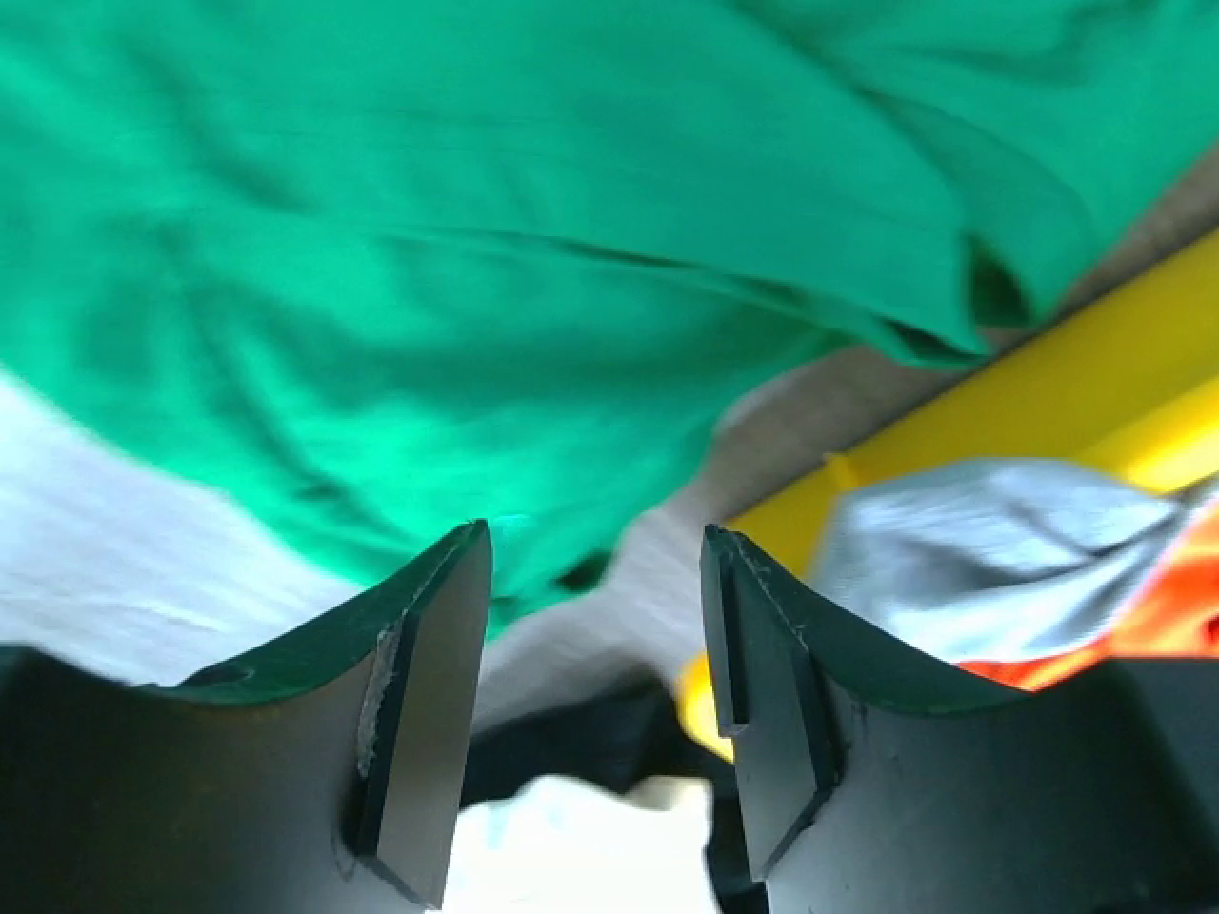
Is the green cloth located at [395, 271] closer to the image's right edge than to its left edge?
no
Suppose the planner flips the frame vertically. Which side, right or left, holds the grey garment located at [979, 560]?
right
